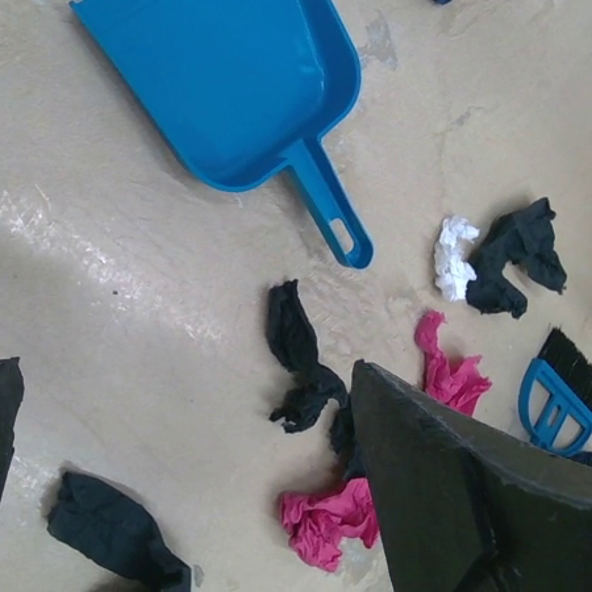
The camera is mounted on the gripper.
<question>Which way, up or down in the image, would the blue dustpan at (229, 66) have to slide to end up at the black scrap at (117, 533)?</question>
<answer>down</answer>
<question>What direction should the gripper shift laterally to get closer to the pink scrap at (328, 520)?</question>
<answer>right</answer>
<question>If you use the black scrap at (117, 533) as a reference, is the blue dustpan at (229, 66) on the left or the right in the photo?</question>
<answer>right</answer>
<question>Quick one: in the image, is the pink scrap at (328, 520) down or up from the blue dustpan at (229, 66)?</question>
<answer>down</answer>
